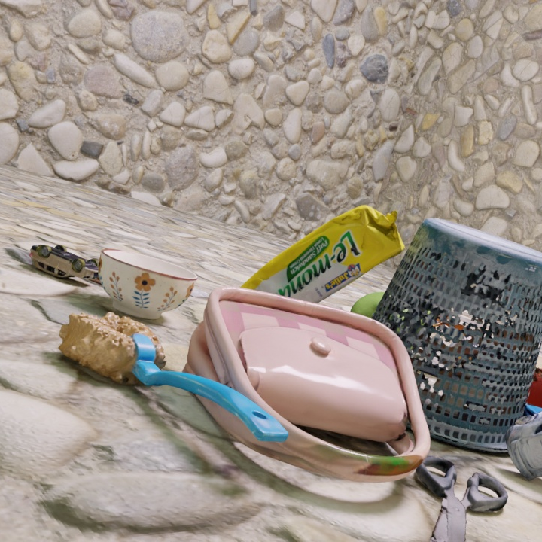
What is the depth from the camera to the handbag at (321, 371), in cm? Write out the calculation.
Edge pixels: (184, 370), (429, 431)
Actual span across the line of sight ≈ 20.5 cm
Span in the image = √((429 − 184)² + (431 − 370)²) = 252 px
Focal length ≈ 690 px
Distance = focal length × actual span ÷ span in the image = 690 × 20.5 ÷ 252 = 56.1 cm
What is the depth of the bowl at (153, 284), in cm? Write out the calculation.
Edge pixels: (98, 263), (192, 290)
Actual span across the line of sight ≈ 11.4 cm
Span in the image = √((192 − 98)² + (290 − 263)²) = 98 px
Distance = focal length × actual span ÷ span in the image = 690 × 11.4 ÷ 98 = 80.3 cm
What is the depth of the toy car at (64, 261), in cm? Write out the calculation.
Edge pixels: (30, 257), (98, 266)
Actual span across the line of sight ≈ 8.6 cm
Span in the image = √((98 − 30)² + (266 − 257)²) = 69 px
Distance = focal length × actual span ÷ span in the image = 690 × 8.6 ÷ 69 = 86.0 cm
